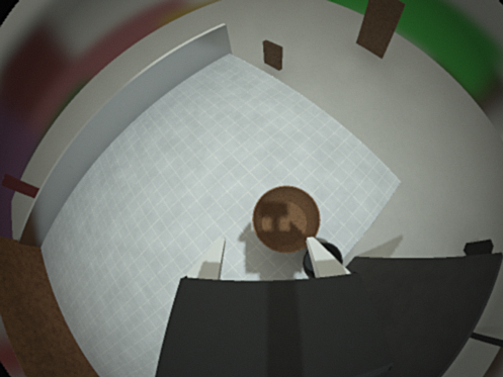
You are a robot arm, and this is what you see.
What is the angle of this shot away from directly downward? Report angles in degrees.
19 degrees

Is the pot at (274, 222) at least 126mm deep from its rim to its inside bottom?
nope

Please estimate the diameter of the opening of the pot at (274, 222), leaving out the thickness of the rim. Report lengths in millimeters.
129mm

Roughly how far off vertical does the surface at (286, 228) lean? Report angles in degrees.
90 degrees

